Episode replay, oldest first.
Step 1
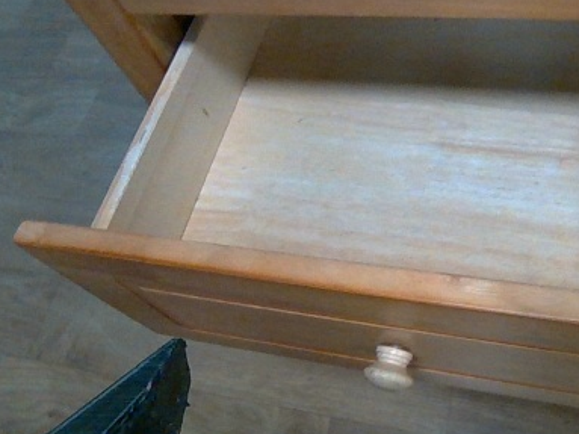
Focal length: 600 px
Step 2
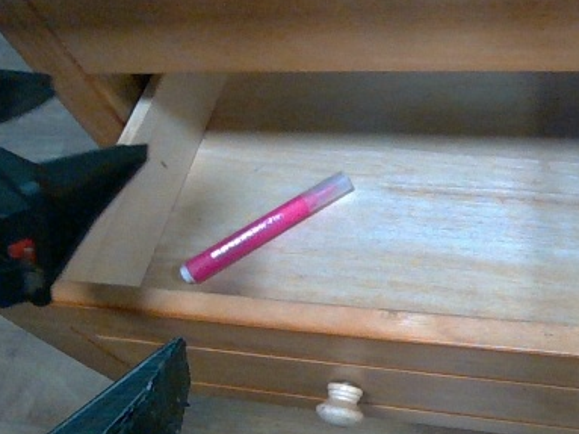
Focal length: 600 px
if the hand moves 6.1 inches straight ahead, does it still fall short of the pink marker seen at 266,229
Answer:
yes
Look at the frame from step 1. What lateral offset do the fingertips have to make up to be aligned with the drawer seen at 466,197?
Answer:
Measured sideways from the fingers, the position of the drawer seen at 466,197 is 1.9 inches to the right.
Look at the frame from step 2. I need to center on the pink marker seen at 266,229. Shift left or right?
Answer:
Relative to the end effector, the pink marker seen at 266,229 falls on the left.
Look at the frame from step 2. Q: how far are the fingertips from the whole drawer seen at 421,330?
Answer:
The distance separating the whole drawer seen at 421,330 from the fingertips is 5.9 inches.
